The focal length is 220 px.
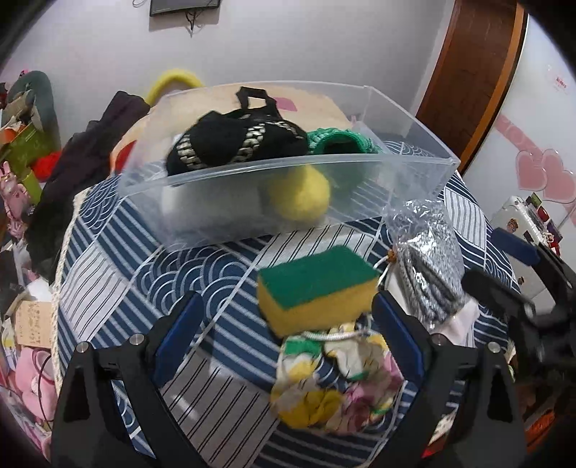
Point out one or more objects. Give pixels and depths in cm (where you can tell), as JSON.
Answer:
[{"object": "clear bin", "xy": [288, 201]}, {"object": "sponge", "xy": [317, 288], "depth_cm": 11.4}]

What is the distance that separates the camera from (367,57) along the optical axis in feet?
4.055

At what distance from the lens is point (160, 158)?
16.2cm

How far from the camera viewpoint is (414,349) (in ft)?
0.209

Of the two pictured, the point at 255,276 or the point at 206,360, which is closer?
the point at 206,360

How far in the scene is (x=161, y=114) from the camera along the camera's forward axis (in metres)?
0.162

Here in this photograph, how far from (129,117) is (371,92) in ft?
2.145

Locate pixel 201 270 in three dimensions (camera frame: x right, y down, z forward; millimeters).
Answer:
(-64, 28, 154)

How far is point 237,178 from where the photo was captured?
0.369ft

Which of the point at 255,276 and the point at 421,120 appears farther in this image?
the point at 421,120

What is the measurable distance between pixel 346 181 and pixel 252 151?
0.066 meters

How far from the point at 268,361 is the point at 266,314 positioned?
39mm

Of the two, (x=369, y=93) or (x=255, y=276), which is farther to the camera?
(x=369, y=93)

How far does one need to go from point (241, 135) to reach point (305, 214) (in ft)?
0.256

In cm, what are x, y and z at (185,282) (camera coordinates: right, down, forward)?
(-7.6, 3.7, 14.9)

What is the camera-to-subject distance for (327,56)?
117.8 centimetres

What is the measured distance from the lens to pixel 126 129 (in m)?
0.457

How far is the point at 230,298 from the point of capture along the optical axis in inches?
5.81
